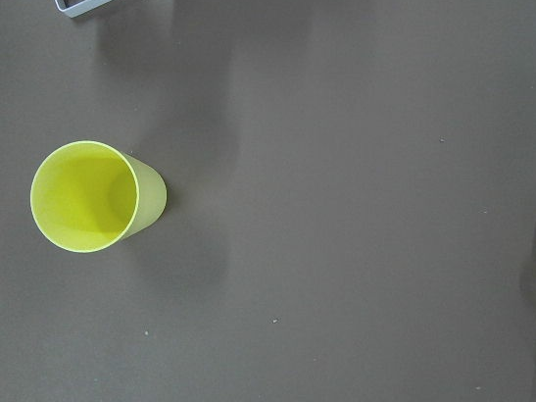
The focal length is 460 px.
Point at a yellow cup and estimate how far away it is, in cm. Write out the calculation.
Position in the image: (94, 195)
Edges: (69, 250), (119, 151)
Apparent size = √((119 − 69)² + (250 − 151)²) = 111 px
Real size ≈ 8.3 cm
Distance from the camera = focal length × real size ÷ apparent size = 460 × 8.3 ÷ 111 = 34.4 cm
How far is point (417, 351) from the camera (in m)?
0.371
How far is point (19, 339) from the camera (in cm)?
38.3
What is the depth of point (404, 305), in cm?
37.4
